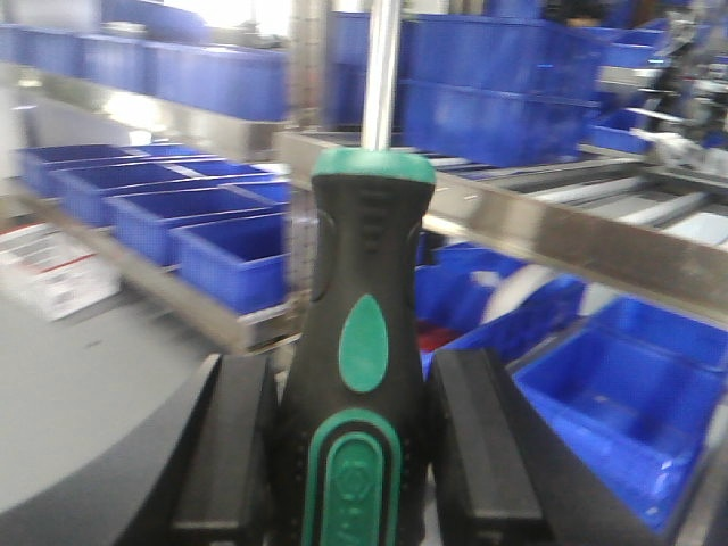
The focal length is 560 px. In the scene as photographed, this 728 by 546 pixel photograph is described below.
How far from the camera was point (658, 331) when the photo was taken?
61.08 inches

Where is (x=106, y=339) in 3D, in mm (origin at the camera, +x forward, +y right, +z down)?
(2080, -907, 334)

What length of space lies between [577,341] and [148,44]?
51.09 inches

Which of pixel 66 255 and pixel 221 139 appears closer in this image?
pixel 221 139

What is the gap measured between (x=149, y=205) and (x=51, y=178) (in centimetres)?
54.8

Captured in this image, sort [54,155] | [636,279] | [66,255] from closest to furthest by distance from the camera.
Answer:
1. [636,279]
2. [66,255]
3. [54,155]

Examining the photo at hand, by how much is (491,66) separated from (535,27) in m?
0.170

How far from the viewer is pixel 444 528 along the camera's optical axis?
9.3cm

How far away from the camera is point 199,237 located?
176.7 centimetres

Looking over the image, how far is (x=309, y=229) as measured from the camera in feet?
4.343

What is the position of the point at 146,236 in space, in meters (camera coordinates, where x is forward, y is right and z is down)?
(1.831, -0.671, -0.041)

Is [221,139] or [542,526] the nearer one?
[542,526]

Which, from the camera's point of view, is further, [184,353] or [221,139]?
[184,353]

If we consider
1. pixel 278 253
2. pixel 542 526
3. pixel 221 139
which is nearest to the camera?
pixel 542 526

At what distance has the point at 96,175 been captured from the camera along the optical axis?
2304 millimetres

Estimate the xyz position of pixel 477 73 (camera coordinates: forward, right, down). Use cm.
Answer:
(126.8, 27.8, -39.4)

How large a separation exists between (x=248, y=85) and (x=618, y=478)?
3.639 ft

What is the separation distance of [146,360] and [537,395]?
4.675 ft

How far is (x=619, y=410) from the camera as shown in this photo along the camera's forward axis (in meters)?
1.330

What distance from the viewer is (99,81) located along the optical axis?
174.8 cm

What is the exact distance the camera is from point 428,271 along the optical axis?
163.1 cm

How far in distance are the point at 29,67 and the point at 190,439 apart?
7.969ft

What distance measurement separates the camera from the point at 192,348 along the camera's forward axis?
6.681 ft
